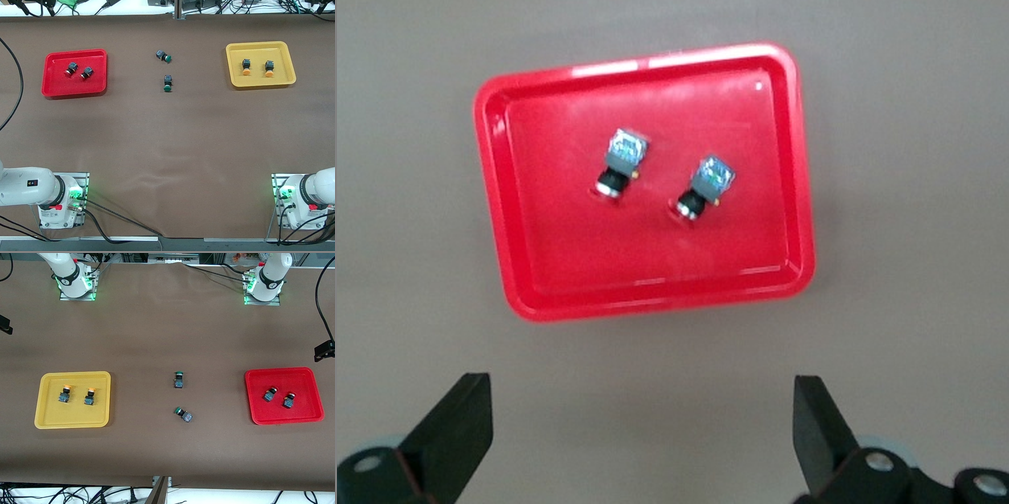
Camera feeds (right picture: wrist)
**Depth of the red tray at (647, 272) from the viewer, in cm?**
56.6cm.

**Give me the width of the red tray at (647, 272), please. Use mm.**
330mm.

